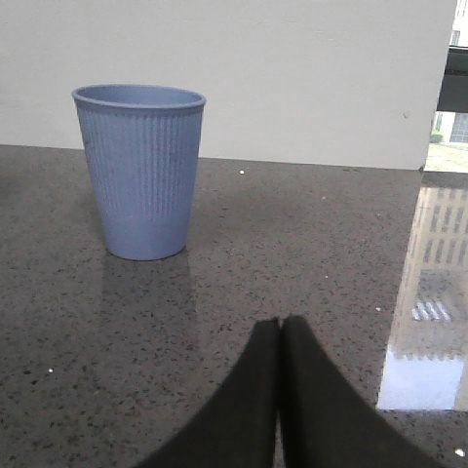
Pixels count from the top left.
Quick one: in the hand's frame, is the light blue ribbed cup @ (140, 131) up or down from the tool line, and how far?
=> up: 2.3 cm
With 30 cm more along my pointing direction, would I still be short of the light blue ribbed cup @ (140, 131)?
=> no
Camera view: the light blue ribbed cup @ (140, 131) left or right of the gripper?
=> left
